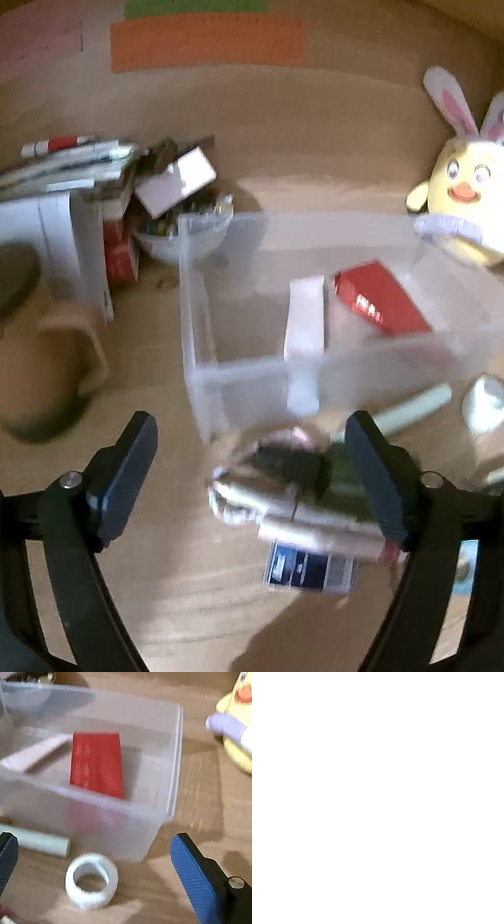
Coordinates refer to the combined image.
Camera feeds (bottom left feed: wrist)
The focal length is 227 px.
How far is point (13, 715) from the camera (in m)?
0.32
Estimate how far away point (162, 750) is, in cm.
28.0
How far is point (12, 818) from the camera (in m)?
0.21
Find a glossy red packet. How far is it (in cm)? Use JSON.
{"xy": [96, 764], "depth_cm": 24.1}
